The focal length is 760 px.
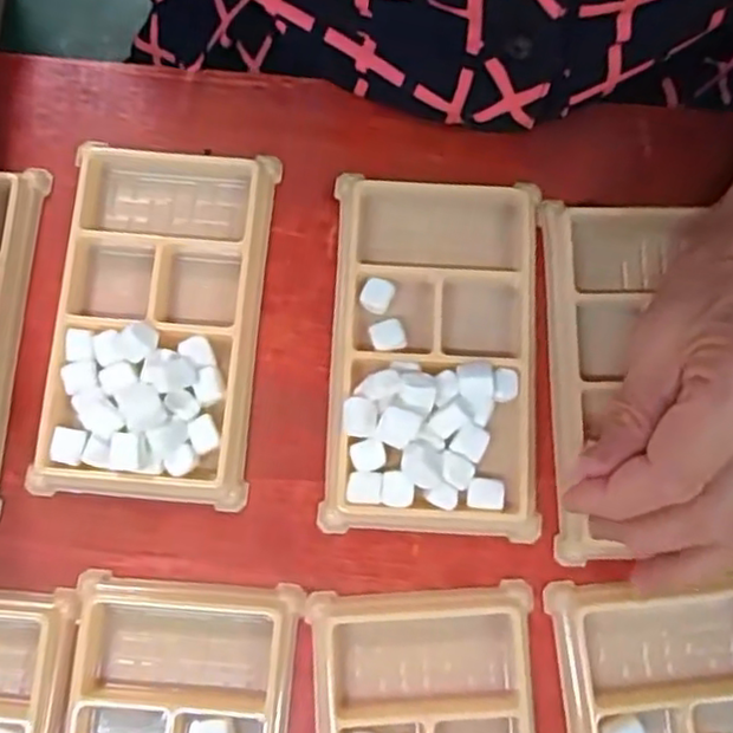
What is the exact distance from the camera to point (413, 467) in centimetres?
26.7

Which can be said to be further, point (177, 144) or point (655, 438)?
point (177, 144)

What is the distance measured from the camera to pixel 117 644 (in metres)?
0.273

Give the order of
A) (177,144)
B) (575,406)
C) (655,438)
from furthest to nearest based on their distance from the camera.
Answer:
(177,144) > (575,406) > (655,438)

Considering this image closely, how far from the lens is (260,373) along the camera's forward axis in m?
0.292

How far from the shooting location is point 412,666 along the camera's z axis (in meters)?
0.273

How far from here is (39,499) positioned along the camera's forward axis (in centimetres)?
28.2

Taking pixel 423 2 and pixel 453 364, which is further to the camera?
pixel 453 364

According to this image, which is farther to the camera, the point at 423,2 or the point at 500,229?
the point at 500,229

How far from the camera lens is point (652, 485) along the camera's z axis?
232 millimetres

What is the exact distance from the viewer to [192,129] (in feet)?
1.017

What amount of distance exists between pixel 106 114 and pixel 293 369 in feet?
0.436

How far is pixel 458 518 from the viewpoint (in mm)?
273

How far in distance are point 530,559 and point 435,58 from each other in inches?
7.26

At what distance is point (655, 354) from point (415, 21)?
13.7 cm

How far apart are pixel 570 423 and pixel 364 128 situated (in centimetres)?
14.3

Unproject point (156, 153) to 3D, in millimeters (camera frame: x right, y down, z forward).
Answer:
(-85, -87, 307)

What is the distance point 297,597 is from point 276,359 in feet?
0.291

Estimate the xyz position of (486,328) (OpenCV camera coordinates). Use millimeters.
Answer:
(48, -15, 300)

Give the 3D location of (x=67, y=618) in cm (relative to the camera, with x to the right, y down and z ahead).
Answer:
(-10.7, 9.0, 27.1)

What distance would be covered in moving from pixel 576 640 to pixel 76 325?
0.214 m

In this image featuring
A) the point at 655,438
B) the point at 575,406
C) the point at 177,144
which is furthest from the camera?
the point at 177,144

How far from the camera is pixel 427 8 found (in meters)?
0.249
